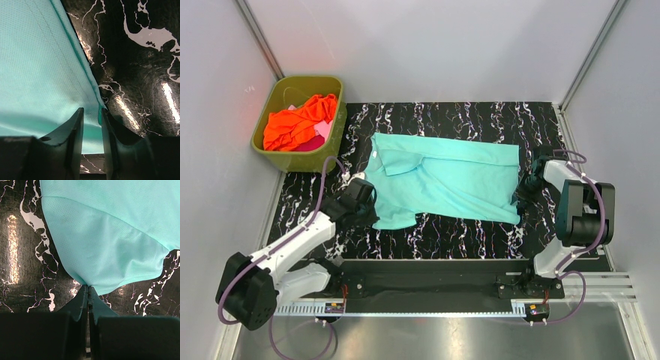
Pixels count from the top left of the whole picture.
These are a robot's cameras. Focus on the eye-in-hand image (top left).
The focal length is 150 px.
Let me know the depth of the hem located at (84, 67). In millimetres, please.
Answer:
124 millimetres
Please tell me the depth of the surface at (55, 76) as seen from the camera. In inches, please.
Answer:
5.3 inches
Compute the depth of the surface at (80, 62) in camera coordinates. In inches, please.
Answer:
4.8 inches
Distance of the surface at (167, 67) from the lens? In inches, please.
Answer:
4.3 inches
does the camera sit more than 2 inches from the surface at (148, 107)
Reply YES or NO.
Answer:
YES
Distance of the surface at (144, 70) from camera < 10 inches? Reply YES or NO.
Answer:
YES
